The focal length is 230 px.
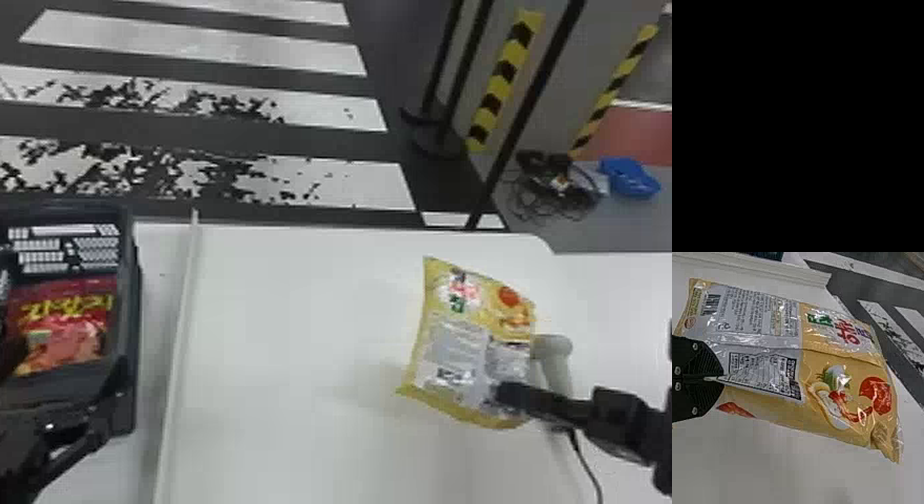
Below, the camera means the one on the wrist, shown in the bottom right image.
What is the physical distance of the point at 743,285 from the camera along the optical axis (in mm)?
539

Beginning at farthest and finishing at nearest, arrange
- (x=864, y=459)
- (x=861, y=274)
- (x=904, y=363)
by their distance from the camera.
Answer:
1. (x=861, y=274)
2. (x=904, y=363)
3. (x=864, y=459)

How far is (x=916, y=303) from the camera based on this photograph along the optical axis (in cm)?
370.8

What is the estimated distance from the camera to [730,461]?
0.268m

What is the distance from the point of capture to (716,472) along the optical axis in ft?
0.836

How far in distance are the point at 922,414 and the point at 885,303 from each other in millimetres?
3022

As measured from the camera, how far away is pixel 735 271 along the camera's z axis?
55.9 cm

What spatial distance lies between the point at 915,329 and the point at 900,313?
1.045 ft

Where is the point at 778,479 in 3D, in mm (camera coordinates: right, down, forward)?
(-24, 123, 276)

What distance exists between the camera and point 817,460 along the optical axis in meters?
0.313

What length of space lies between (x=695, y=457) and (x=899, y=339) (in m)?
2.664

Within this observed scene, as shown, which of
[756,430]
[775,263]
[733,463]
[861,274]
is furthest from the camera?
[861,274]

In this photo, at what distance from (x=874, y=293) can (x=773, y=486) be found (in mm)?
3417

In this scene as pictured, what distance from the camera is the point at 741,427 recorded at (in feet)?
0.991

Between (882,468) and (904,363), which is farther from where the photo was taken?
(904,363)

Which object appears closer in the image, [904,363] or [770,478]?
[770,478]

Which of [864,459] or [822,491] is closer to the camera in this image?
[822,491]

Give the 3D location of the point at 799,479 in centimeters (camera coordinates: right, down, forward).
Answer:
(0.2, 12.8, 28.7)

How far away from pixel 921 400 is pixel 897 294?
235.3cm

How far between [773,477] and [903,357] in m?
2.336

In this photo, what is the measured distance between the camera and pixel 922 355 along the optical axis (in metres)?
2.513

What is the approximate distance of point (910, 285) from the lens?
4.398 metres

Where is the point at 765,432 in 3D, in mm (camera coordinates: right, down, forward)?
(-44, 75, 310)
